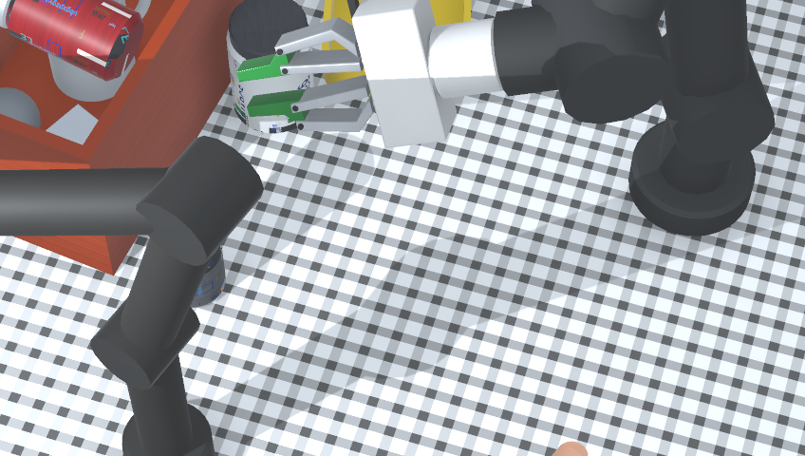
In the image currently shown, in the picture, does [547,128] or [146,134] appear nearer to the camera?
[146,134]

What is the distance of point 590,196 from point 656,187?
63 millimetres

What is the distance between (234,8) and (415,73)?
1.157 feet

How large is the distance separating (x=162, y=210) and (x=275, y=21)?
530 mm

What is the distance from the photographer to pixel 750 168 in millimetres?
1716

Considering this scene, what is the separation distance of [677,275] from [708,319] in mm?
48

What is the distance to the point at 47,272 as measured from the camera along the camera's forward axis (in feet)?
5.57

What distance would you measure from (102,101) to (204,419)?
1.131 feet

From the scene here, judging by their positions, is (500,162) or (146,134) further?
(500,162)

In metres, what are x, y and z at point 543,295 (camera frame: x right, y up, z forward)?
(0.116, -0.056, 1.689)

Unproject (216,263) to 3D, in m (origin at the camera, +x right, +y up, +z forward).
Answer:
(-0.149, -0.029, 1.644)

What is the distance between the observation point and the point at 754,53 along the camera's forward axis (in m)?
1.82

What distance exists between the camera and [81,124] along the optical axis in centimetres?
172.3

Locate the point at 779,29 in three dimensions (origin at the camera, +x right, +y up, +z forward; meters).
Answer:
(0.340, 0.178, 1.840)

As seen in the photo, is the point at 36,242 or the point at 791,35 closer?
the point at 36,242

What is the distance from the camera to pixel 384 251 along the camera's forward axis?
171.2 cm

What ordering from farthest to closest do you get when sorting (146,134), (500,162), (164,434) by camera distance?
1. (500,162)
2. (146,134)
3. (164,434)

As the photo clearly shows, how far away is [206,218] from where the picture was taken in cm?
119.7

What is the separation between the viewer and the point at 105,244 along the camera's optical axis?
165.6 cm

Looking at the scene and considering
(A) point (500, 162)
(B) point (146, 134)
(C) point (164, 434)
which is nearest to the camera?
(C) point (164, 434)

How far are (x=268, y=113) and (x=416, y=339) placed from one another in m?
0.27

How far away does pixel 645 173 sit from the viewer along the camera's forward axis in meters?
1.71

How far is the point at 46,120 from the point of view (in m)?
1.78
